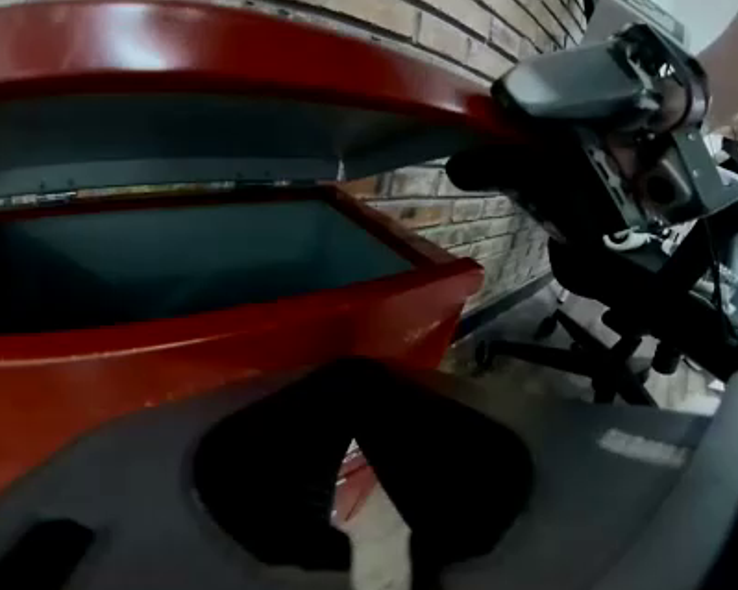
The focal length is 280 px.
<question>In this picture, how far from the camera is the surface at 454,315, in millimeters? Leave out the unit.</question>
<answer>167</answer>
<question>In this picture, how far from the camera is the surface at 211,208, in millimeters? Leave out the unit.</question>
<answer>211</answer>
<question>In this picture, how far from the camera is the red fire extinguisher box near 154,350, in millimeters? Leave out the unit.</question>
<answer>67</answer>
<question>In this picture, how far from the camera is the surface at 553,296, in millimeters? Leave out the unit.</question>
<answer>1232</answer>
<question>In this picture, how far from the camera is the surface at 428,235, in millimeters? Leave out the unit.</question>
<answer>535</answer>
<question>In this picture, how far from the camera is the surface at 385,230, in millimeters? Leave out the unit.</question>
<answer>196</answer>
